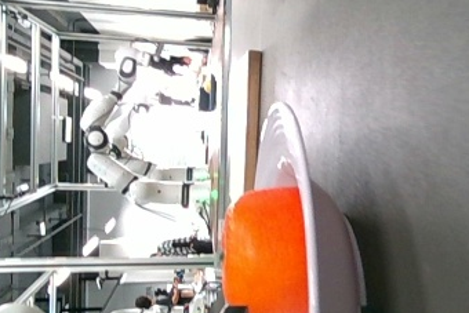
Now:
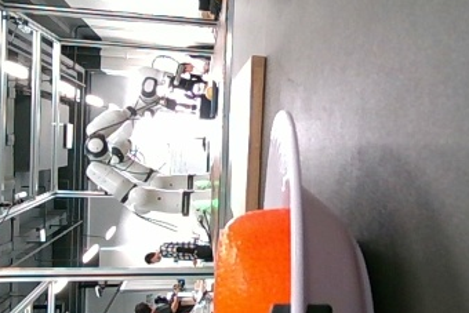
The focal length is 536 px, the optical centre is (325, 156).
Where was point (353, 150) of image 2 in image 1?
[337, 136]
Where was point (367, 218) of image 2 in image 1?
[346, 193]
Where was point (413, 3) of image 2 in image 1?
[381, 8]
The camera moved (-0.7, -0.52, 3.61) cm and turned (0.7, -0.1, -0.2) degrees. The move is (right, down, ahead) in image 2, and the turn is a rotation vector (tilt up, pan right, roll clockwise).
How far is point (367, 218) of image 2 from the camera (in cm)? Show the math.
Same point in image 1: (346, 193)
Lens distortion: small
With the camera's turn undone = (346, 193) rotated by (-0.7, 0.1, 0.2) degrees = (347, 200)
Shift in x = 347 - 367 = -20 px
Pixels from centre = 347 - 325 = 22 px
Depth = (focal length · move right - pixels from centre · move ahead) / shift = (536 · (-0.7) - 22 · 3.61) / (-20) = (-375.2 - 79.42) / (-20) = -454.62 / (-20) = 22.7 cm
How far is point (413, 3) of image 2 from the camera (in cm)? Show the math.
Same point in image 1: (381, 8)
Lens distortion: small
With the camera's turn undone = (381, 8) rotated by (-0.7, 0.1, 0.2) degrees = (382, 15)
Shift in x = 382 - 413 = -31 px
Pixels from centre = 382 - 325 = 57 px
Depth = (focal length · move right - pixels from centre · move ahead) / shift = (536 · (-0.7) - 57 · 3.61) / (-31) = (-375.2 - 205.77) / (-31) = -580.97 / (-31) = 18.7 cm
